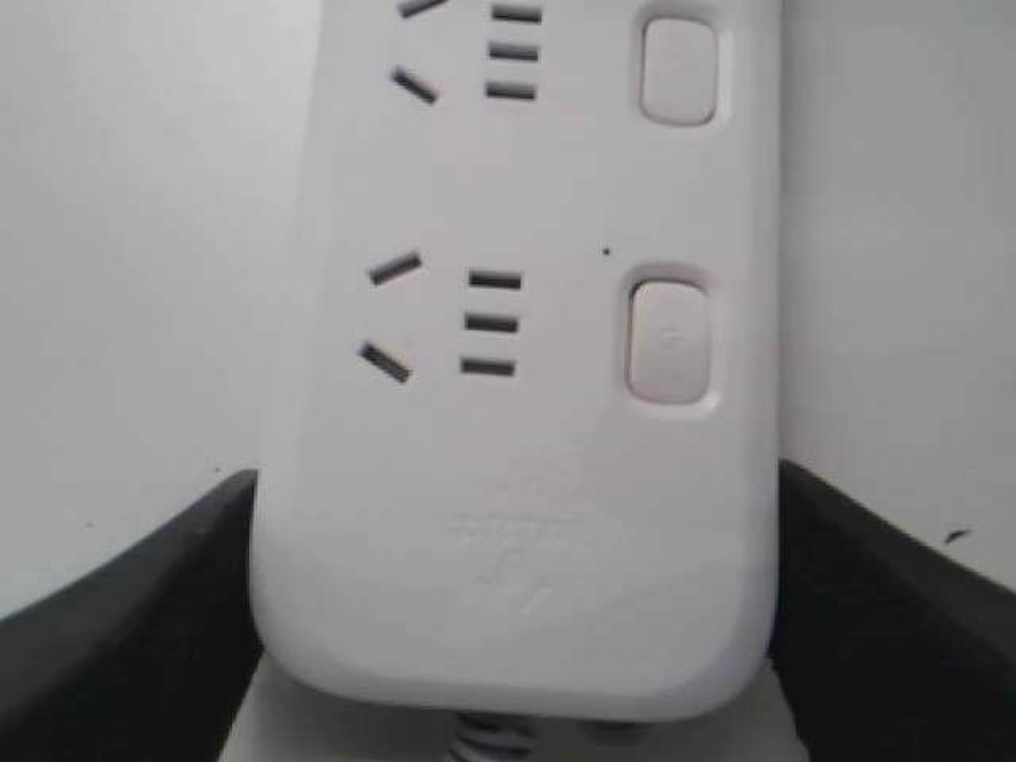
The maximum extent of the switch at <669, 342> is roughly 17 mm.
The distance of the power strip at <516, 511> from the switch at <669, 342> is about 32 mm.
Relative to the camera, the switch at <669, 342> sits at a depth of 109 mm.
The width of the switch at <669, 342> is 11 mm.
